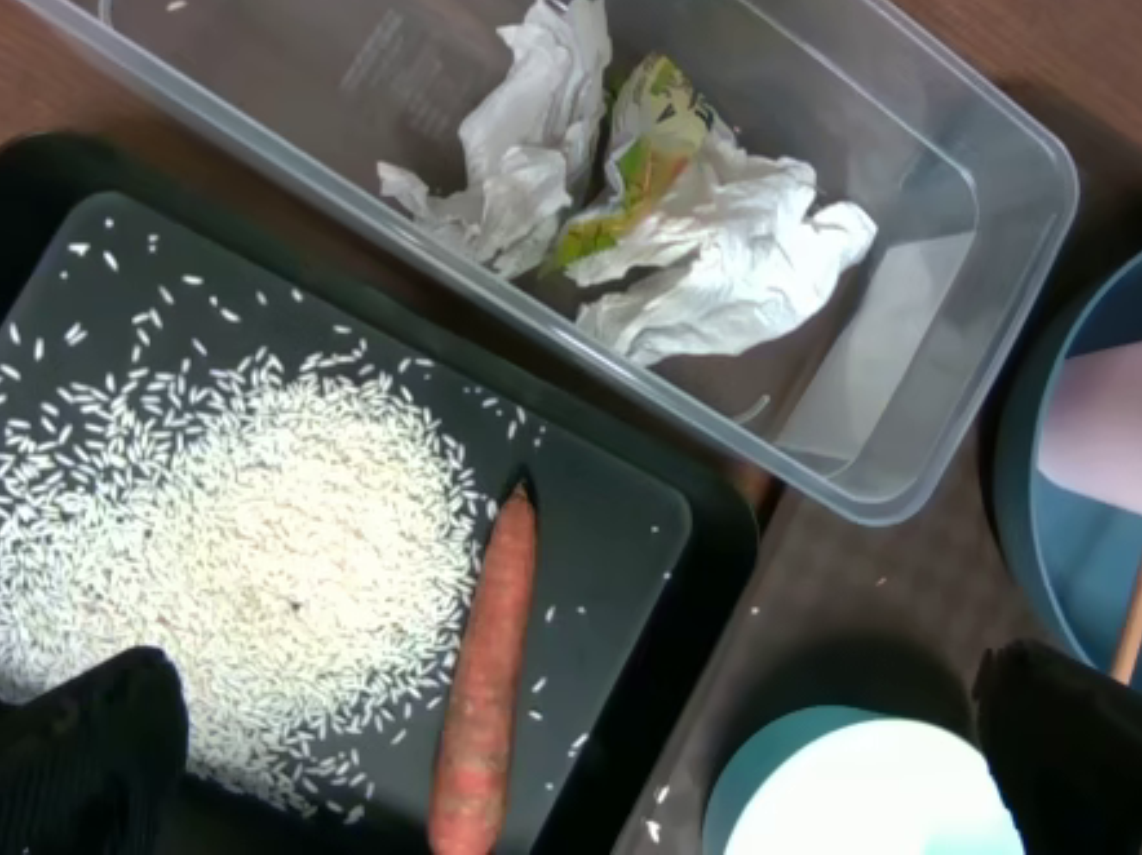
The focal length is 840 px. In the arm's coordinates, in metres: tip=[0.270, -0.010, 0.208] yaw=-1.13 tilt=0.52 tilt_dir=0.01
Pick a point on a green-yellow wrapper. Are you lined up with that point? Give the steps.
Green-yellow wrapper: pixel (644, 145)
Going straight down, the gripper lands at: (431, 492)
Offset right in the image ≈ 0.062 m
Offset up in the image ≈ 0.115 m
Image right, in the arm's axes = (cos(yaw), sin(yaw)) = (cos(-1.13), sin(-1.13)) = (0.427, -0.904)
Image up, in the arm's axes = (-sin(yaw), cos(yaw)) = (0.904, 0.427)
Move = offset right × image right + offset up × image up = 0.062 × (0.427, -0.904) + 0.115 × (0.904, 0.427) = (0.130, -0.007) m
New position = tip + move = (0.270, -0.010) + (0.130, -0.007) = (0.400, -0.017) m
Distance to move = √(0.130² + (-0.007)²) = 0.130 m
Lined up (within 0.02 m)? 0.130 ≥ 0.02, so no
